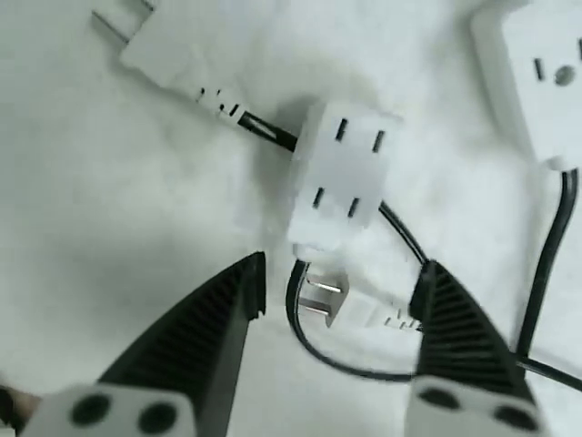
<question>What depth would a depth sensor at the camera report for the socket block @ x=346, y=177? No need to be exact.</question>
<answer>approx. 0.13 meters</answer>
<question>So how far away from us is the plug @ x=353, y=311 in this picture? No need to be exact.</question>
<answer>approx. 0.17 meters</answer>
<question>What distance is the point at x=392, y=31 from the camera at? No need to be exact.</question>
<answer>approx. 0.13 meters</answer>
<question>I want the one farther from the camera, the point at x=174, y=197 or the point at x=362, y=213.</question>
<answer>the point at x=174, y=197</answer>
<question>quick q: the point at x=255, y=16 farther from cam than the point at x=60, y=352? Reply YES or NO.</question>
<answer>NO</answer>
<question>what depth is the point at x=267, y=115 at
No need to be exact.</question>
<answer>approx. 0.15 meters</answer>
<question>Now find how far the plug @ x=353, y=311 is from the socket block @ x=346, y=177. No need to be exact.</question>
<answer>approx. 0.07 meters</answer>
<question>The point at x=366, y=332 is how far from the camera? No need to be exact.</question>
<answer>approx. 0.19 meters</answer>
